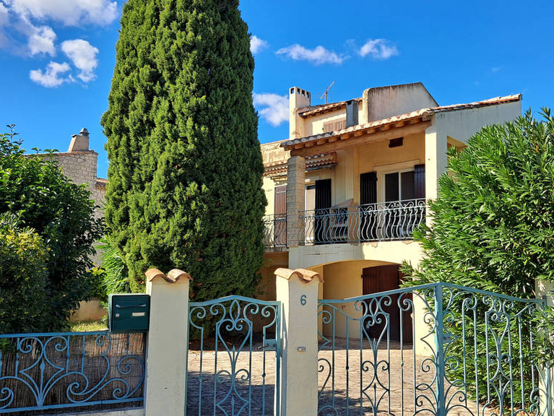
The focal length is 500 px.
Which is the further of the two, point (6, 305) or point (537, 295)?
point (537, 295)

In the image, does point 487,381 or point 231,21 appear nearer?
point 487,381

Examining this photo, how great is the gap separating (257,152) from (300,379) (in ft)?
28.5

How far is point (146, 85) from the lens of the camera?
474 inches

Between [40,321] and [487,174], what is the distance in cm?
527

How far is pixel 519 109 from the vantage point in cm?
1355

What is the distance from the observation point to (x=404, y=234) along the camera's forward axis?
12.7 meters

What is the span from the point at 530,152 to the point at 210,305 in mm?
4168

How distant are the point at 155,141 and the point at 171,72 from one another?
1.70 m

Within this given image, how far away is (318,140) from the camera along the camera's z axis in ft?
44.4

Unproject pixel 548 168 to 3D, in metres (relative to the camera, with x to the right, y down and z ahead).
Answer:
(3.12, -0.46, 5.50)

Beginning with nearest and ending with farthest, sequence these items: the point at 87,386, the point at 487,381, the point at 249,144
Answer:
1. the point at 87,386
2. the point at 487,381
3. the point at 249,144

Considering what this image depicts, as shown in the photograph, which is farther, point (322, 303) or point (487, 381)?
point (487, 381)

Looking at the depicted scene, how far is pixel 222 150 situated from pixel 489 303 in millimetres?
7451

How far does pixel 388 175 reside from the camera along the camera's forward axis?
1496 centimetres

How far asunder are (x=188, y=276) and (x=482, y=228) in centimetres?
373

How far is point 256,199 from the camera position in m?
12.5

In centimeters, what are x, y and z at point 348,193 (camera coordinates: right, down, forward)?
(226, -44, 1551)

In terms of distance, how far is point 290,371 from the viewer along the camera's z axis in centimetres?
452

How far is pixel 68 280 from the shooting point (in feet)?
19.8

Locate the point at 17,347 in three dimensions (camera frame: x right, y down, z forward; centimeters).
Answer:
(-203, 110, 405)

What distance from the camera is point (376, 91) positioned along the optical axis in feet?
53.4

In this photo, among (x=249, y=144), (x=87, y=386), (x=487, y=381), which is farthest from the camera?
(x=249, y=144)
